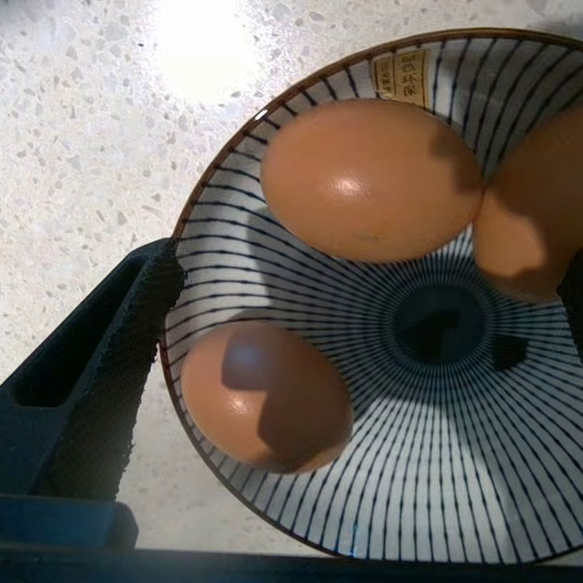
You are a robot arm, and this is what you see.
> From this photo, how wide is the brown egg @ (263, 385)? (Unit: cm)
about 5.7 centimeters
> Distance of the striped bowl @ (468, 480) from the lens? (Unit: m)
about 0.199 meters
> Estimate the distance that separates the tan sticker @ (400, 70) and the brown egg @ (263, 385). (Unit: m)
about 0.095 meters
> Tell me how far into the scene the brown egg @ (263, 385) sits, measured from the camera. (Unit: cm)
about 15.2 centimeters
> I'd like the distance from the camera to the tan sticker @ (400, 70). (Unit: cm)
about 14.0 centimeters
